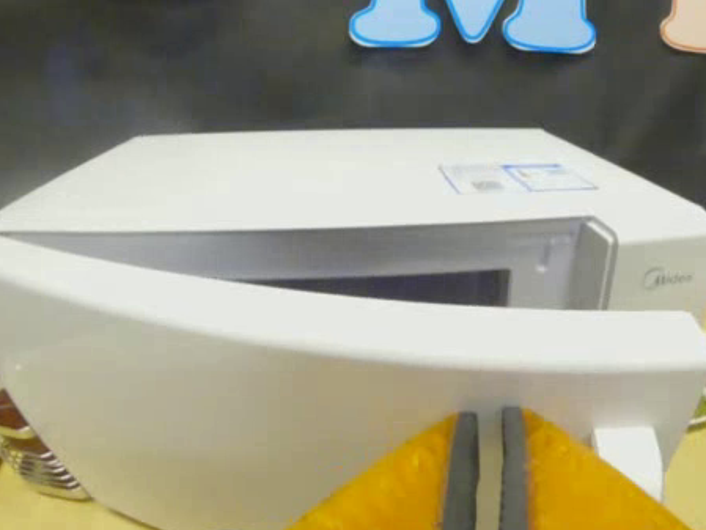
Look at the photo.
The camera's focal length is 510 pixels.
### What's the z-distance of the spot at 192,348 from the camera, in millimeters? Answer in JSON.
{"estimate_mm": 151}

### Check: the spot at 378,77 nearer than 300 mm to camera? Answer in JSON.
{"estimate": false}

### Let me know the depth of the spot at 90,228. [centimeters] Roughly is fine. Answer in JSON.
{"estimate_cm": 24}

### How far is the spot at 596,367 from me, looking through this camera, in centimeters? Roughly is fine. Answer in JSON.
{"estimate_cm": 12}

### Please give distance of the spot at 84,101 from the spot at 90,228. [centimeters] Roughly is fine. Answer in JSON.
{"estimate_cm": 45}

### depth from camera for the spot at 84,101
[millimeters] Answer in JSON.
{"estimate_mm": 567}

